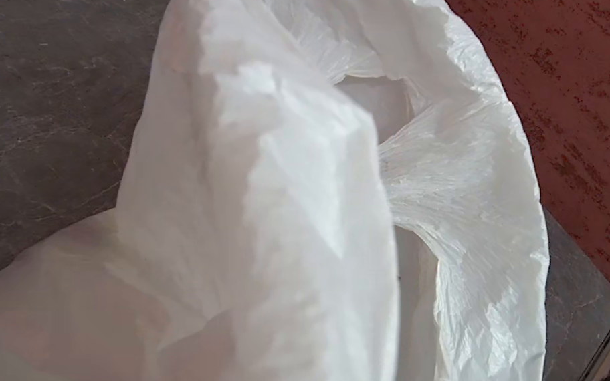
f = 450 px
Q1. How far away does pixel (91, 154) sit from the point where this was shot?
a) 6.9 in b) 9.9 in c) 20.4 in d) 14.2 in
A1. d

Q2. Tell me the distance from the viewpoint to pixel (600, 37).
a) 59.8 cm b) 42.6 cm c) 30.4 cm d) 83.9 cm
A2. a

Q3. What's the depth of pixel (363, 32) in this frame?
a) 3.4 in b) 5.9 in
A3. b

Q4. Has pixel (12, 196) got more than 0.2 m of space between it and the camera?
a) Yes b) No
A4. a

